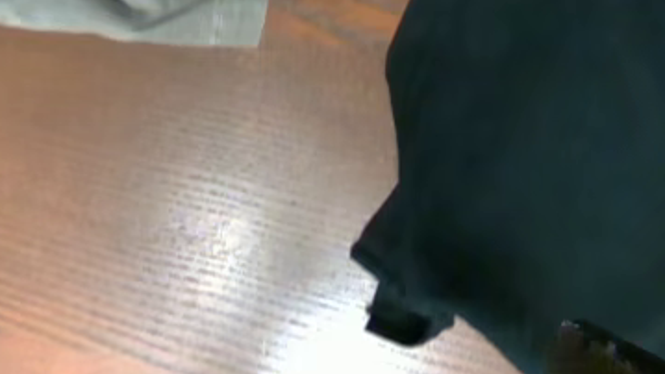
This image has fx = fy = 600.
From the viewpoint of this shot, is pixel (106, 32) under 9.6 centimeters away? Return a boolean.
false
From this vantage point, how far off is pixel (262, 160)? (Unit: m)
0.282 meters
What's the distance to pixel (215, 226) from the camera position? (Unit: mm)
292 millimeters
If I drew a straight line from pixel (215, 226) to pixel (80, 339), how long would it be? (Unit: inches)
3.9 inches
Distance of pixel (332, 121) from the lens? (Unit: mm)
277 millimeters
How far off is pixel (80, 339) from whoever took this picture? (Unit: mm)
310 millimeters
